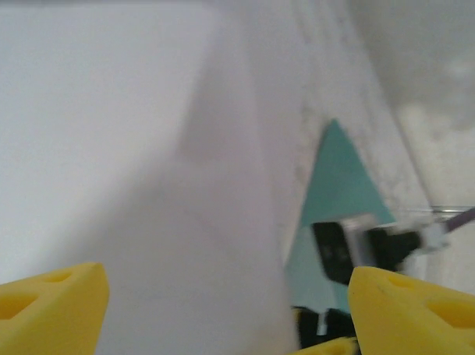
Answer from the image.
Tool tip moves 400 mm along its heading. Still short of the folder seen at 333,179 afterwards? (Y/N)
Answer: N
How far do I shift left or right to line up with the folder seen at 333,179 (millimeters)? A rough figure will do. Count right as positive.
Answer: 136
Please say if the sheet seen at 149,195 is on the left or right of the tool.
Answer: left
Estimate how much forward motion is left before the fingertips draw level with the sheet seen at 149,195. [millimeters] A rough figure will do.
Answer: 106
